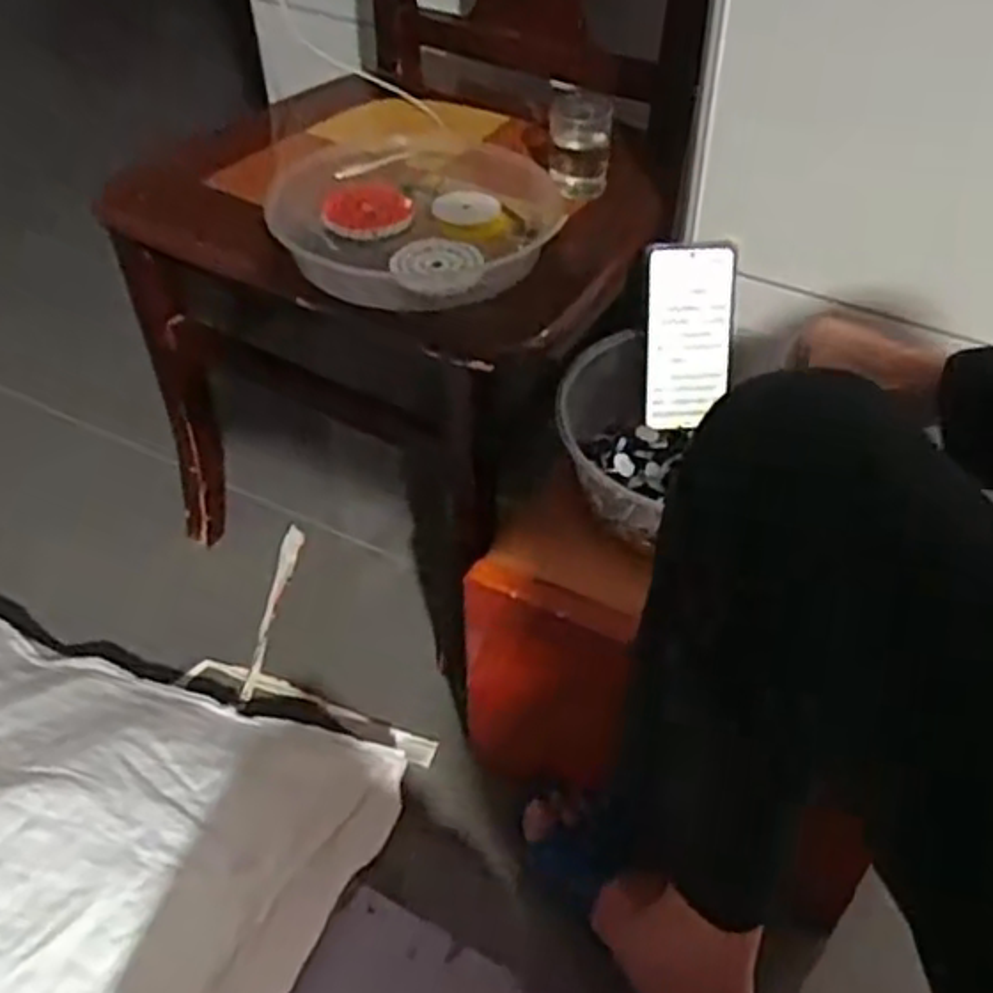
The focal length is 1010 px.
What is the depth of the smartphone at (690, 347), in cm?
85.5
